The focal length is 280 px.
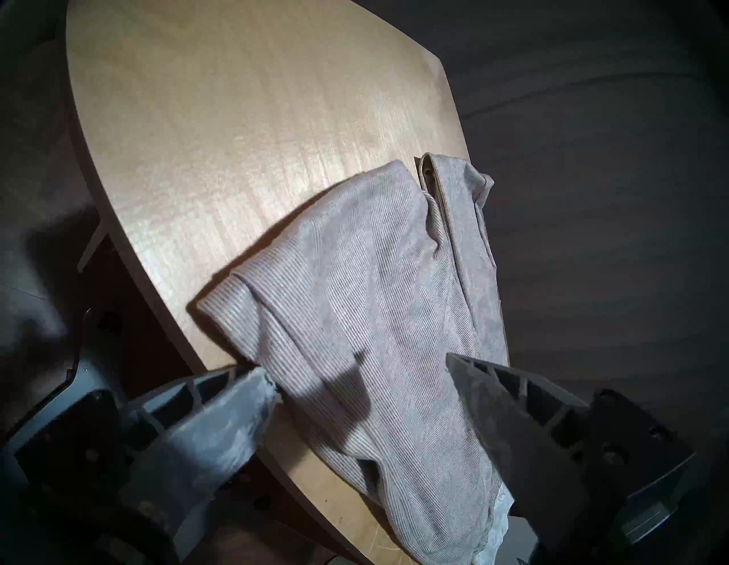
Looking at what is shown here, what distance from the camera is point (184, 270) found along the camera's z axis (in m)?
0.089

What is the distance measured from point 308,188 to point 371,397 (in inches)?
4.73

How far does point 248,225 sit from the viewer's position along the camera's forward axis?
0.366 feet

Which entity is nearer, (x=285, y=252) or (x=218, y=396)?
(x=218, y=396)

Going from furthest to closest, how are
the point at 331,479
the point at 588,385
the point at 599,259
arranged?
1. the point at 588,385
2. the point at 599,259
3. the point at 331,479

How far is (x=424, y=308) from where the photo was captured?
0.194 m

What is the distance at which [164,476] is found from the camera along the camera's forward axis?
50 mm

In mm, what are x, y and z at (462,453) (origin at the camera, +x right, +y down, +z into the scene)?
(102, 170, 253)

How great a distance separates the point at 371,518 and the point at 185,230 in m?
0.192

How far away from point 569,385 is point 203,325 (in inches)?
63.70

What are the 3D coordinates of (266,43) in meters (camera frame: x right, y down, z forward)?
(-0.048, -0.124, 0.126)

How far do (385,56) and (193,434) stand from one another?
330 mm

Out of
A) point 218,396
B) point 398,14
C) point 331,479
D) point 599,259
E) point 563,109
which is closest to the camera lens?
point 218,396

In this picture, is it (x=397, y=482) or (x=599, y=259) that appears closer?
(x=397, y=482)

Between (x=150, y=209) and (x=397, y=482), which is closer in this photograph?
(x=150, y=209)

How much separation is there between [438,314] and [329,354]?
0.109m

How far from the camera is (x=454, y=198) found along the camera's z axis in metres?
0.358

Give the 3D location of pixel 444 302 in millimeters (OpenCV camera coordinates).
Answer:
(66, 17, 211)

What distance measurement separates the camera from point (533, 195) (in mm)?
951

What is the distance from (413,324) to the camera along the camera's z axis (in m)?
0.190

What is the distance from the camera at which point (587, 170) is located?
82.7cm

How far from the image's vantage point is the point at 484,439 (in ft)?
0.276

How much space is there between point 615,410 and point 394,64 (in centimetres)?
33.8
